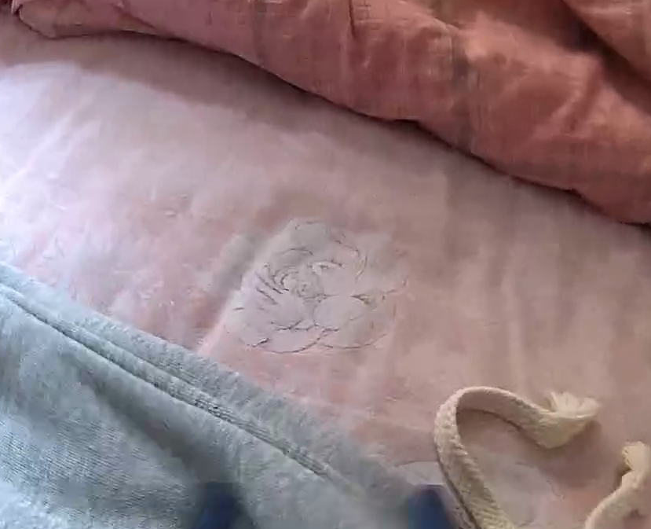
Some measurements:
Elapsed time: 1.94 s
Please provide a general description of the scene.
The photo shows a soft pink fabric surface bearing the line drawing of a flower, with rumpled, darker pink bedding across the top. A light grey garment or cloth with a seam lies at the lower left, and a cream cord with frayed ends rests at the lower right. Two blurred dark blue shapes are visible at the bottom edge.

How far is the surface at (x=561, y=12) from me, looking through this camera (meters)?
0.251

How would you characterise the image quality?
The image is somewhat soft and blurred, with little fine detail.

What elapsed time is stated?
The stated elapsed time is 1.94 s.

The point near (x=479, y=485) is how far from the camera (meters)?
0.127

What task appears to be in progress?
Possibly handling a grey garment or cloth.

